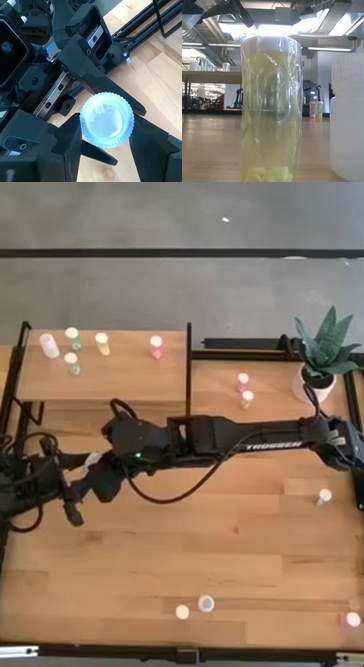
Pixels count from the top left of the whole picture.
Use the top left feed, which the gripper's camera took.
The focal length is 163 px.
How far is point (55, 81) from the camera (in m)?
0.156
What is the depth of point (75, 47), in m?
0.133
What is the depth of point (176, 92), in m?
0.322
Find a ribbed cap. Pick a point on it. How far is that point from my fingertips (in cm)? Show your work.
Where the fingertips would meet: at (106, 117), depth ≈ 10.9 cm
Ribbed cap: at (107, 120), depth ≈ 8.9 cm
Ahead = object depth - fingertip depth = 8.9 - 10.9 = -2.0 cm
Right of the fingertips ≈ -0.2 cm
Down from the fingertips ≈ -0.1 cm
Total distance = sqrt(ahead^2 + right^2 + down^2) = sqrt((-2.0)^2 + (-0.2)^2 + (-0.1)^2) = 2.0 cm
